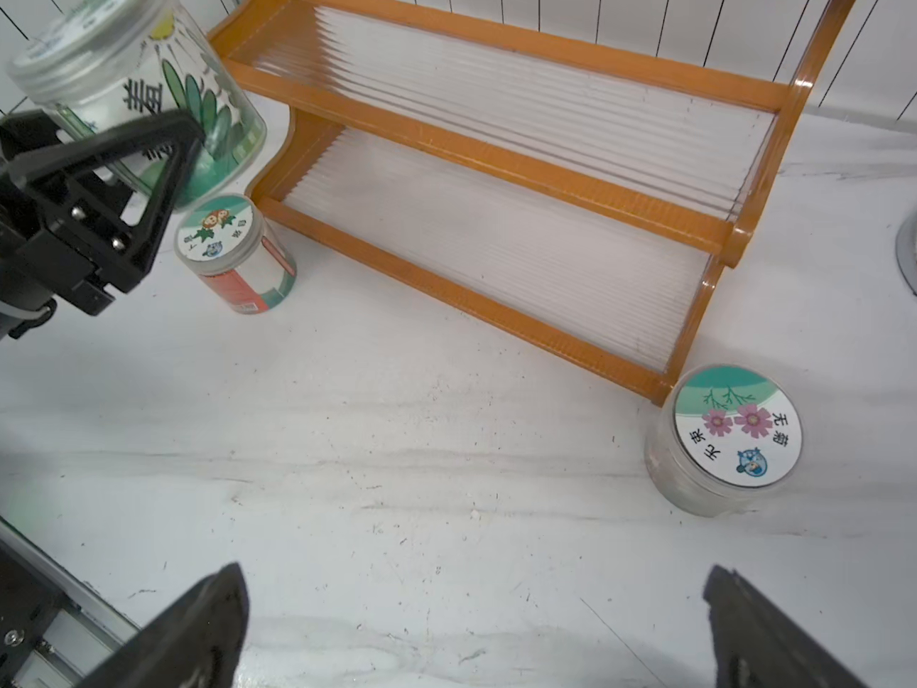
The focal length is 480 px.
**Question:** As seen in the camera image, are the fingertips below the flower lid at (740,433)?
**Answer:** Yes.

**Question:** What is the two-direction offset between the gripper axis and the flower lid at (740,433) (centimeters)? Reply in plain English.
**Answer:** It's 17.0cm right and 10.4cm down.

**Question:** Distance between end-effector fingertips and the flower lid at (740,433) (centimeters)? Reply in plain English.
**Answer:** About 27.1cm straight-line.

